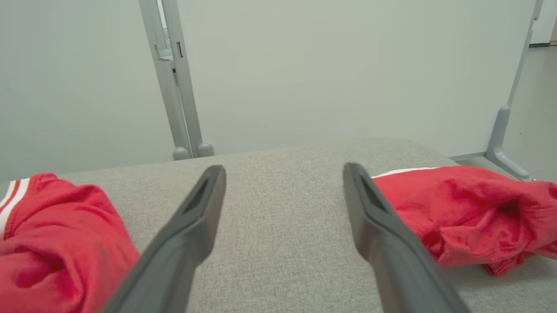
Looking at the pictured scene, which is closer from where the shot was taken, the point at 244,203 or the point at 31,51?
the point at 244,203

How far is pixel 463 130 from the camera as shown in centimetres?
94.5

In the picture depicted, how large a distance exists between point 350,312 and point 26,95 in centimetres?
78.3

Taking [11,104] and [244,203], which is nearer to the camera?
[244,203]

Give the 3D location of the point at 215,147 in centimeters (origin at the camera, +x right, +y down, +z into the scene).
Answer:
(-16.8, -2.3, 78.8)

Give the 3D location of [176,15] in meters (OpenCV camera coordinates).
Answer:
(-0.223, -0.309, 0.636)

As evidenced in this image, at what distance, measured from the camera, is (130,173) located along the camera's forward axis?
16.30 inches

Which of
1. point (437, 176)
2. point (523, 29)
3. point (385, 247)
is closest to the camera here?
point (385, 247)

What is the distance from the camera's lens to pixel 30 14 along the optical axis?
0.57 meters

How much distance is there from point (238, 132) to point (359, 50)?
375 mm

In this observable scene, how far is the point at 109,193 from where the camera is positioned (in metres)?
0.36

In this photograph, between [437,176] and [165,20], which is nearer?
[437,176]

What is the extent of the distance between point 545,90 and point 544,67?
836 mm

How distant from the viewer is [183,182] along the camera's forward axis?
0.38 m

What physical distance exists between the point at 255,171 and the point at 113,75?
1.573 feet

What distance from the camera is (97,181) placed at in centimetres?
39.7

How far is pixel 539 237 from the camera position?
20.7 centimetres

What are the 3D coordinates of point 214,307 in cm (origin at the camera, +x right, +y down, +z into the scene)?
(-4.8, 11.3, 22.3)

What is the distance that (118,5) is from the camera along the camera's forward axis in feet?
1.98

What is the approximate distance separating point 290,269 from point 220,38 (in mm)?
579

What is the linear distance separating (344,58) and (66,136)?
70.8 cm

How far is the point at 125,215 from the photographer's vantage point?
32.0 centimetres

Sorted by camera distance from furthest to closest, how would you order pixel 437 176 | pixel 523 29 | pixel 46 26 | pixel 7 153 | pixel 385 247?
pixel 523 29, pixel 7 153, pixel 46 26, pixel 437 176, pixel 385 247
